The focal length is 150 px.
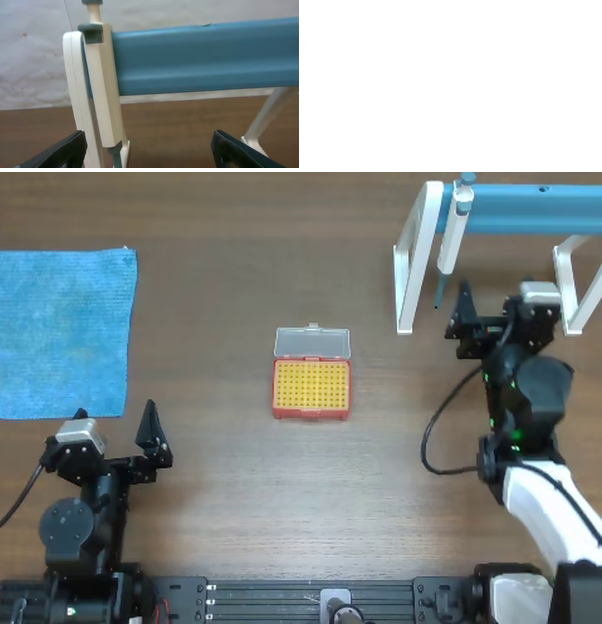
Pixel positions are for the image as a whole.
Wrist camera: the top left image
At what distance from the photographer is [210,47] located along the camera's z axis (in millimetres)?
147

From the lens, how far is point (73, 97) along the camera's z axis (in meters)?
0.162

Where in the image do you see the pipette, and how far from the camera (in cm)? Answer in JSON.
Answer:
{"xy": [105, 93], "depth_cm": 14.3}

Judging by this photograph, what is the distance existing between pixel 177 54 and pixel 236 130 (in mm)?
317

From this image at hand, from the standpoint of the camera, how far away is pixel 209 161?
307 mm

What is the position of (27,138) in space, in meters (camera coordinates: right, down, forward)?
(-0.328, 0.144, 0.412)

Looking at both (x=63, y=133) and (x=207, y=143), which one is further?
(x=63, y=133)

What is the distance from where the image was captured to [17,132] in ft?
1.431

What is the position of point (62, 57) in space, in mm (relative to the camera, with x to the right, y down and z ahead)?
(-258, -82, 457)

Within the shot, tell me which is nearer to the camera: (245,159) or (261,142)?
(245,159)

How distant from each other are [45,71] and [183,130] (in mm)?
450

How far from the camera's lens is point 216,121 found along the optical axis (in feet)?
1.317

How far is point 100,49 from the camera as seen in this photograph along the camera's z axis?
0.132 m

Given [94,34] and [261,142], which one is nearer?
[94,34]

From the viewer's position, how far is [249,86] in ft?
0.512

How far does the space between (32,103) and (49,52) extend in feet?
0.705

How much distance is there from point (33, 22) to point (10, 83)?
9.22 inches

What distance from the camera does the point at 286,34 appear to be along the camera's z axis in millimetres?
139
